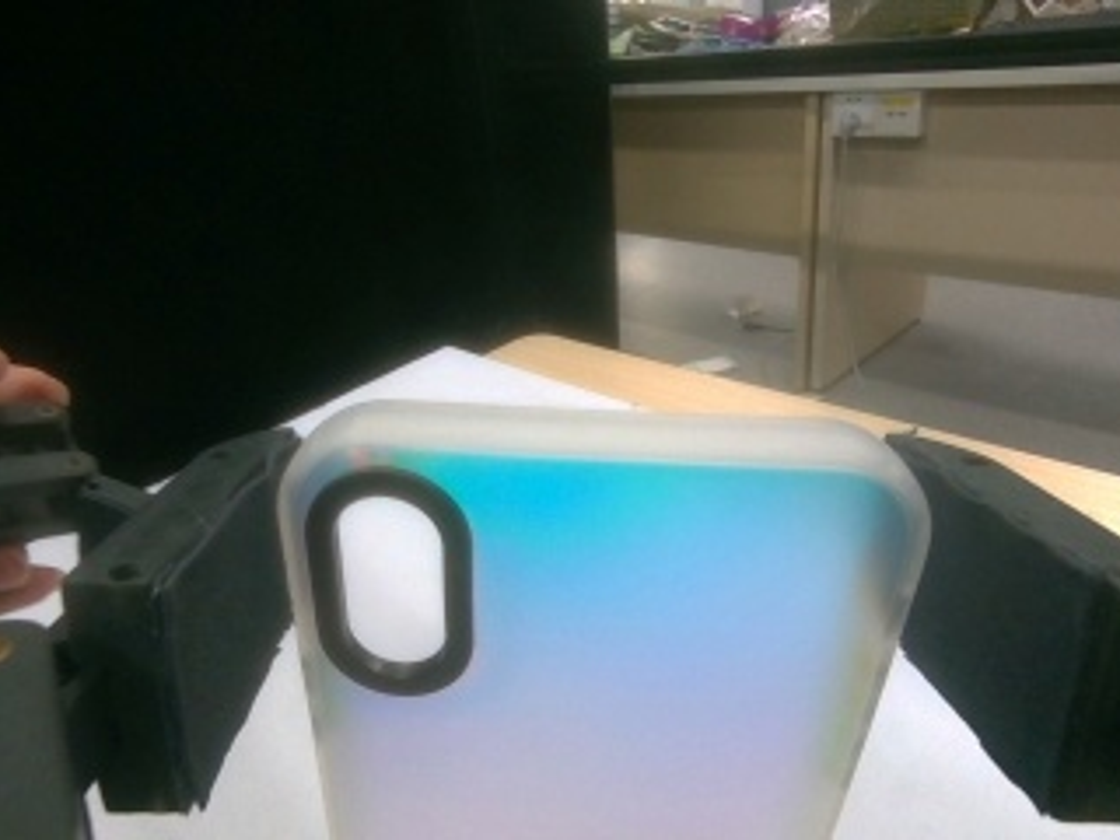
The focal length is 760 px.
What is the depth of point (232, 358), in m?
1.20
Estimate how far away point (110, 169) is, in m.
1.01
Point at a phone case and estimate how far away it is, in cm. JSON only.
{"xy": [631, 691], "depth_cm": 8.3}
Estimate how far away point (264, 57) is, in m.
1.17
